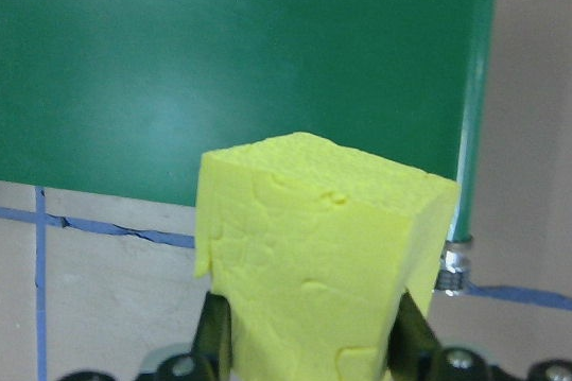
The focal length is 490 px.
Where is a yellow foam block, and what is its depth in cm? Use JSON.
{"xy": [317, 230], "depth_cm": 12.7}
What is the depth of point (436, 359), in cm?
11.2
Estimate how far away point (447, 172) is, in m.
0.243
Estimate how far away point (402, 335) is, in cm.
13.0
